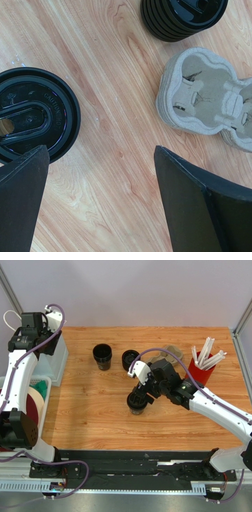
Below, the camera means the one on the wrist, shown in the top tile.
Quick one: lateral offset from the jaws to the takeout coffee at (26, 120)? Use centimetres. Round it.
left 6
Quick one: lateral offset from the jaws to the moulded cardboard cup carrier at (223, 100)? Use centimetres. Round it.
right 16
What forward distance along the approach axis separates the fingertips from the takeout coffee at (26, 120)? Use centimetres. Round it. Digits only.
4
Report the distance the moulded cardboard cup carrier at (223, 100) lies ahead of the fingertips along the gripper's heading. Use centimetres. Round it. Digits only.
14
